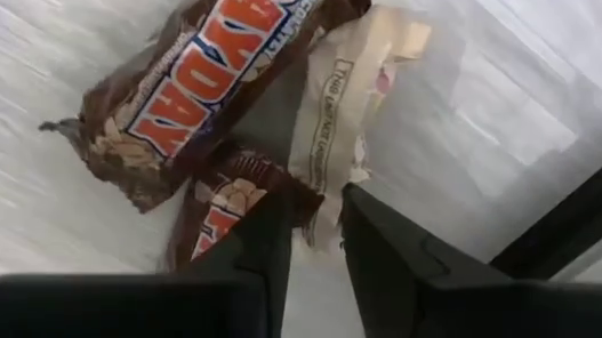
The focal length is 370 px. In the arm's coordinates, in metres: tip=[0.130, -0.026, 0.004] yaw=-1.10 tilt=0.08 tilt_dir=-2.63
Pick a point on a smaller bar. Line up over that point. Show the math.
Smaller bar: pixel (221, 214)
Spot straight below the gripper: (318, 197)
Gap right in the picture ≈ -0.028 m
Gap up in the picture ≈ 0.001 m
Picture right, in the arm's axes = (cos(yaw), sin(yaw)) = (cos(-1.10), sin(-1.10)) = (0.454, -0.891)
Picture up, in the arm's axes = (-sin(yaw), cos(yaw)) = (0.891, 0.454)
Move = gap right × picture right + gap up × picture up = -0.028 × (0.454, -0.891) + 0.001 × (0.891, 0.454) = (-0.012, 0.025) m
New position = tip + move = (0.130, -0.026) + (-0.012, 0.025) = (0.118, -0.001) m
Length of the move = √((-0.012)² + 0.025²) = 0.028 m
Already lined up (within 0.02 m)? 0.028 ≥ 0.02, so no
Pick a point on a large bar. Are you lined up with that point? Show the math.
Large bar: pixel (216, 64)
Spot straight below the gripper: (318, 197)
Gap right in the picture ≈ -0.026 m
Gap up in the picture ≈ 0.042 m
Picture right, in the arm's axes = (cos(yaw), sin(yaw)) = (cos(-1.10), sin(-1.10)) = (0.454, -0.891)
Picture up, in the arm's axes = (-sin(yaw), cos(yaw)) = (0.891, 0.454)
Move = gap right × picture right + gap up × picture up = -0.026 × (0.454, -0.891) + 0.042 × (0.891, 0.454) = (0.026, 0.042) m
New position = tip + move = (0.130, -0.026) + (0.026, 0.042) = (0.156, 0.016) m
Length of the move = √(0.026² + 0.042²) = 0.049 m
Lined up (within 0.02 m)? 0.049 ≥ 0.02, so no
